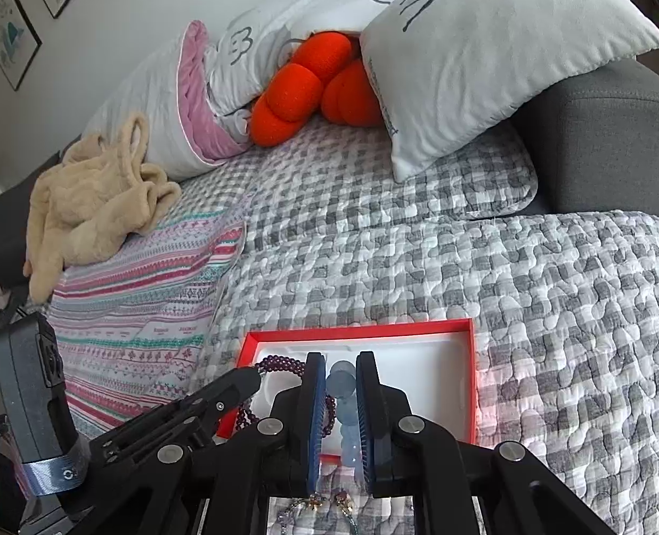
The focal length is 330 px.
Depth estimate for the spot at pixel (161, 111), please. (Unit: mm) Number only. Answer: 771
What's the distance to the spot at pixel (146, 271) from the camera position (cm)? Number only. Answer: 65.2
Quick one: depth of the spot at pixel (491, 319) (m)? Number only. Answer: 0.245
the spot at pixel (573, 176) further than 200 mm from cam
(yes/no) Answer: yes
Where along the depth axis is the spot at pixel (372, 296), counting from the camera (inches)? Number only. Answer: 12.4
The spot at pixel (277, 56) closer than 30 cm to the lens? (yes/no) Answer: no
